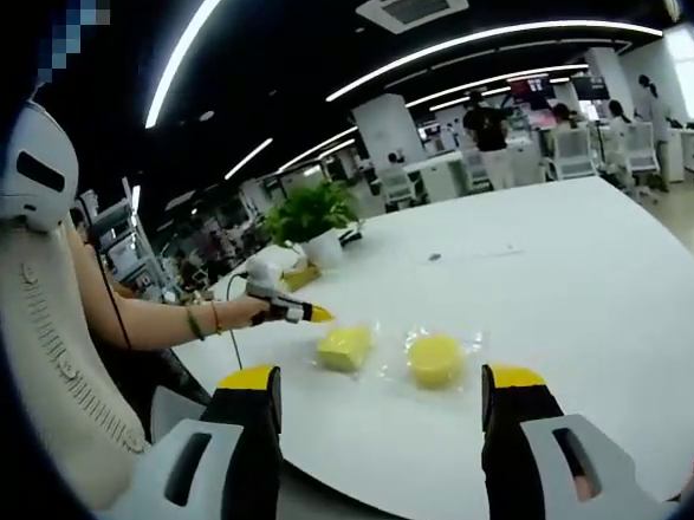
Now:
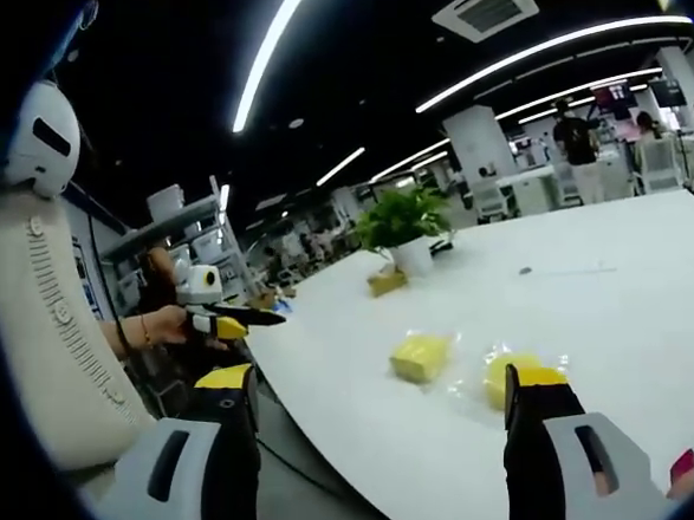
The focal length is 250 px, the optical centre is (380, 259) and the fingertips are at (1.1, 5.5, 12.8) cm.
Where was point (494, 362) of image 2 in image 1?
[414, 345]
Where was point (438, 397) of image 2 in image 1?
[368, 383]
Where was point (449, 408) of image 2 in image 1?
[381, 392]
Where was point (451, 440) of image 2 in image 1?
[389, 421]
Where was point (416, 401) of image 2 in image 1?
[348, 388]
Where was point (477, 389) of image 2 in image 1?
[402, 372]
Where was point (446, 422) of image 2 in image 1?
[380, 405]
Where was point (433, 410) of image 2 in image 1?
[365, 396]
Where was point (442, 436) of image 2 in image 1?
[380, 418]
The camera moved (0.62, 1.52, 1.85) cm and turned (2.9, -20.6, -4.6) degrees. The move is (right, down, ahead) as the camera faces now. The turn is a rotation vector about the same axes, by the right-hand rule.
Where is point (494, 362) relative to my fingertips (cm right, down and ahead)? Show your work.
Same point in image 1: (414, 345)
Lens distortion: too large to triangulate
Depth by eye ≈ 29.8 cm
Right of the camera ≈ 15.8 cm
Down from the camera ≈ 14.2 cm
From the fingertips = (right, down, depth) - fingertips = (15.8, 14.2, 29.8) - (1.1, 5.5, 12.8) = (14.7, 8.7, 17.0) cm
Would closing now pinch that exact spot? no
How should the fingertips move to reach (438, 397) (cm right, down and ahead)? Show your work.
Same point in image 1: (368, 383)
Lens distortion: too large to triangulate
Depth by eye ≈ 32.5 cm
Right of the camera ≈ 8.6 cm
Down from the camera ≈ 20.7 cm
From the fingertips = (right, down, depth) - fingertips = (8.6, 20.7, 32.5) - (1.1, 5.5, 12.8) = (7.5, 15.2, 19.7) cm
Would closing now pinch that exact spot? no
